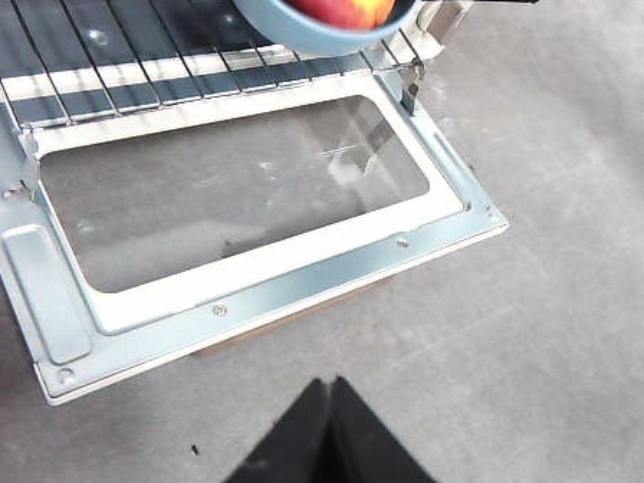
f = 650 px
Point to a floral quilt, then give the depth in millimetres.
Can't see any floral quilt.
depth from camera for the surface at 259,426
I need it in millimetres. Digits only.
342
If you stretched a string from the surface at 377,160 straight to the surface at 636,122, how long would it be? I need it in millimetres. Digits only.
304
depth from camera for the door near 246,293
I need it in millimetres. Digits only.
335
